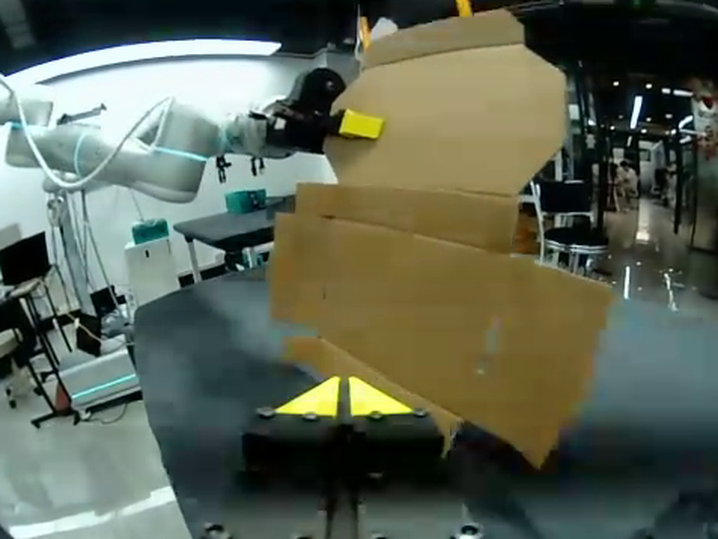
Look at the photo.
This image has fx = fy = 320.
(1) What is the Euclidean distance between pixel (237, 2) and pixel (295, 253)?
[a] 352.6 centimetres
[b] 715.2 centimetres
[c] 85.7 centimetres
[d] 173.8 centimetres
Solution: a
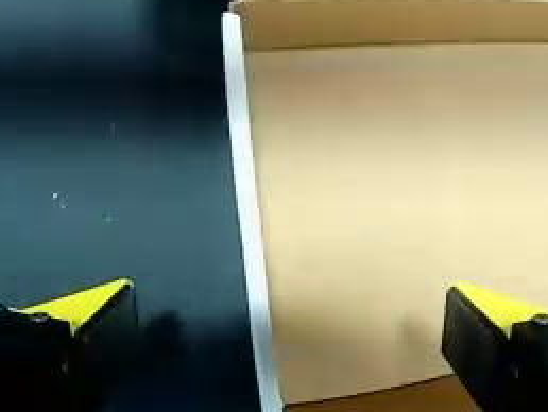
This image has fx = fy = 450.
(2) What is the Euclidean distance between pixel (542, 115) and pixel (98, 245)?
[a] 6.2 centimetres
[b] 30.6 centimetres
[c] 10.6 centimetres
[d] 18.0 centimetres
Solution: d
